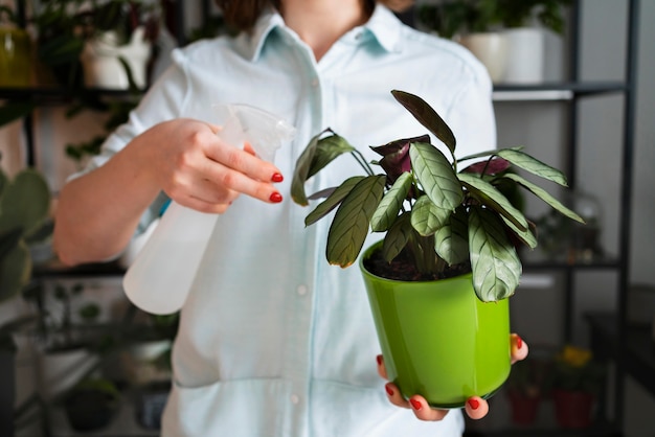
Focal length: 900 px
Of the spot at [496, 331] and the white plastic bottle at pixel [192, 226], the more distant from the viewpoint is the white plastic bottle at pixel [192, 226].
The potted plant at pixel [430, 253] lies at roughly 0.760 metres from the camera.
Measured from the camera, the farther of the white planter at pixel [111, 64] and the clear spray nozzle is the white planter.
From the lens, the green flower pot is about 0.756 metres away.
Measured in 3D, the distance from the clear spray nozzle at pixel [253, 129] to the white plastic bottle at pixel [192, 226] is 0.137 metres.
